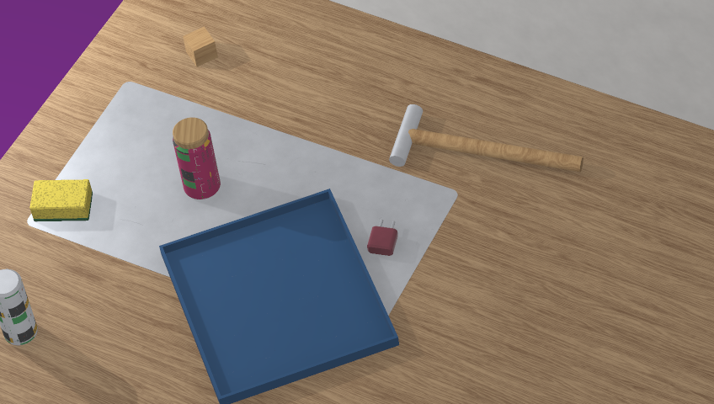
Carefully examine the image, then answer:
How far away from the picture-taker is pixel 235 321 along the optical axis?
3.580 metres

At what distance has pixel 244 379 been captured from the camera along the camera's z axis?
11.526 ft

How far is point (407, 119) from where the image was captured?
3.770 m

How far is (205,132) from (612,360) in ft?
2.368

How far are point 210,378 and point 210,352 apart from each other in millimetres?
52

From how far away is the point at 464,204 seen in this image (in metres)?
3.687

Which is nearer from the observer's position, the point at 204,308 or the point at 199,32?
the point at 204,308

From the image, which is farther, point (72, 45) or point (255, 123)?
point (72, 45)

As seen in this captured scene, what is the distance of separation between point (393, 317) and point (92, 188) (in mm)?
562

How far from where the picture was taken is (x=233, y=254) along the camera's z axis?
366.0 cm

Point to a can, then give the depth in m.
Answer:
(15,310), 3.518 m

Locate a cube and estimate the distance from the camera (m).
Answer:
(200, 46), 3.886 m

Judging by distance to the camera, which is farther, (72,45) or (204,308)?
(72,45)

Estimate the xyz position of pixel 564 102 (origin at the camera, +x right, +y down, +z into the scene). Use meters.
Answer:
(0.337, -0.162, 3.798)

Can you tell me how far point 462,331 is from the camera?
11.607 feet

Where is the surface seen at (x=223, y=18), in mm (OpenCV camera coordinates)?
(-227, -313, 3976)

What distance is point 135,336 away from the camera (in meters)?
3.583

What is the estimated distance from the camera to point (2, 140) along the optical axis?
501.9cm

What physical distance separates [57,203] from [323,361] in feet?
1.743
